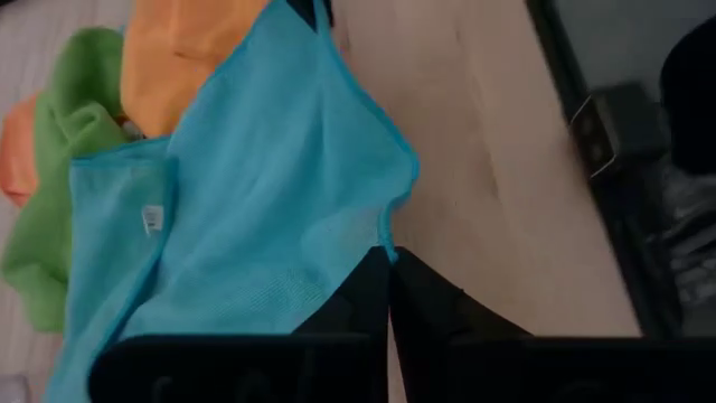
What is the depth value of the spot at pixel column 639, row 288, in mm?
I'd say 226 millimetres.
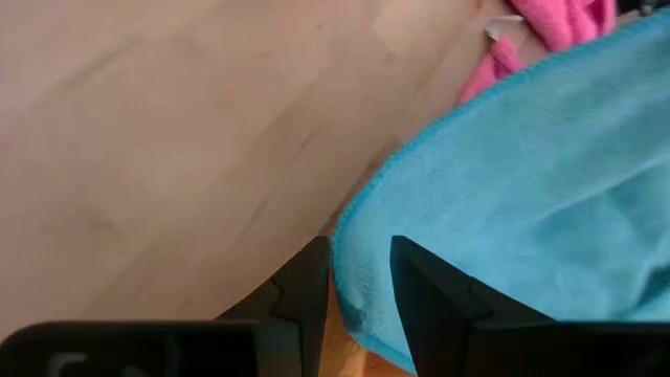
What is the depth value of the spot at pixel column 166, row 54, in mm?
I'd say 118 millimetres.
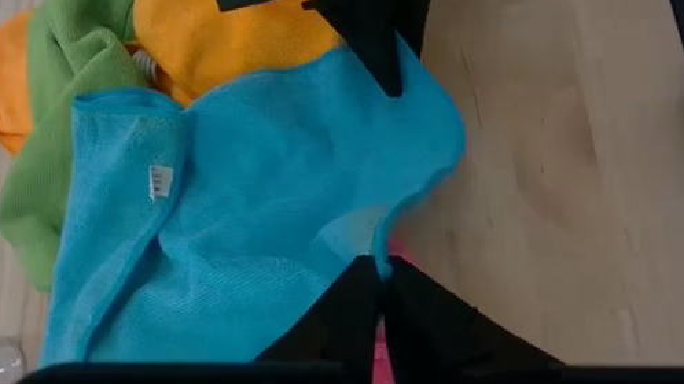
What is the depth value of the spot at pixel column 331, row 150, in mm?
I'd say 304 millimetres.
